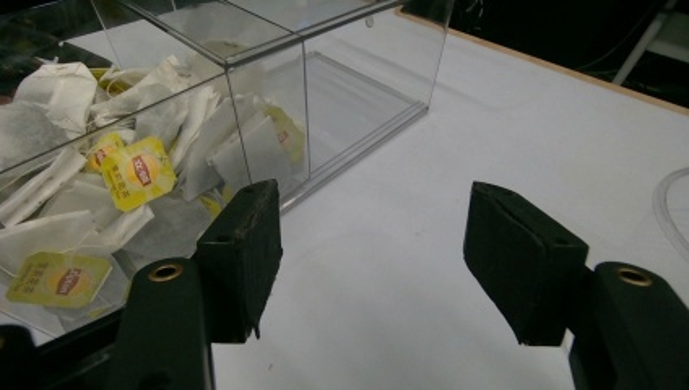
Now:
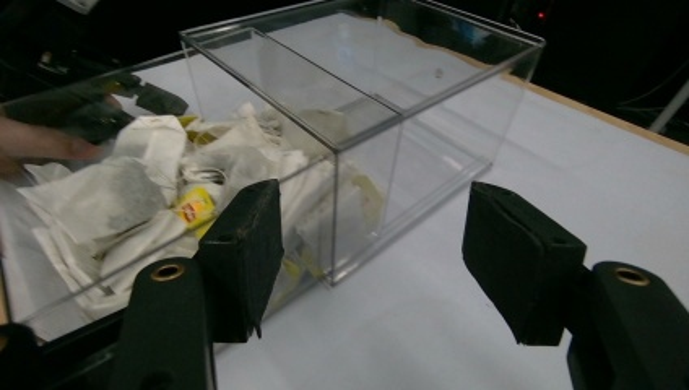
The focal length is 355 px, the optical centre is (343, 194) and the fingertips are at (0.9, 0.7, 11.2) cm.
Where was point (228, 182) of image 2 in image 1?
[139, 123]
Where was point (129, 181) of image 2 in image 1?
[27, 123]
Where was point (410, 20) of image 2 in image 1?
out of view
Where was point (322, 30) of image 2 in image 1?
out of view
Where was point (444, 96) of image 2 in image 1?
[339, 22]
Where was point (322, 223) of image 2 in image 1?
[236, 156]
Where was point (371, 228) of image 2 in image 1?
[297, 167]
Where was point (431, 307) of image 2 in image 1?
[362, 240]
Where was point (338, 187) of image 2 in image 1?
[241, 112]
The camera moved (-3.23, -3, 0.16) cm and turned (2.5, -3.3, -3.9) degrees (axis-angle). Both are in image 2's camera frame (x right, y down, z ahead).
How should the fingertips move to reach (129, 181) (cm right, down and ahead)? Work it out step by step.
Match in image 1: (27, 123)
Lens distortion: small
Without the rotation = (27, 123) rotated by (-2.5, 3.3, 3.9) degrees = (69, 122)
Shift in x = 69 - 129 = -60 px
Pixels from centre = 69 - 343 = -274 px
Depth = (focal length · move right - pixels from centre · move ahead) / shift = (355 · (-3.23) - (-274) · 0.16) / (-60) = (-1146.65 - (-43.84)) / (-60) = -1102.81 / (-60) = 18.4 cm
Right of the camera = (x - centre x) · depth / focal length = (129 - 343) · 18.4 / 355 = -11.1 cm
Down from the camera = (y - centre y) · depth / focal length = (181 - 194) · 18.4 / 355 = -0.7 cm
From the fingertips = (right, down, depth) - fingertips = (-11.1, -0.7, 18.4) - (0.9, 0.7, 11.2) = (-12.0, -1.4, 7.2) cm
Between the fingers? no
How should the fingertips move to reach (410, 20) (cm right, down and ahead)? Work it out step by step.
Match in image 1: out of view, so can't triangulate
Estimated depth ≈ 30.6 cm
Right of the camera ≈ 5.8 cm
Down from the camera ≈ -15.2 cm
From the fingertips = (right, down, depth) - fingertips = (5.8, -15.2, 30.6) - (0.9, 0.7, 11.2) = (4.9, -15.9, 19.4) cm
Between the fingers? no
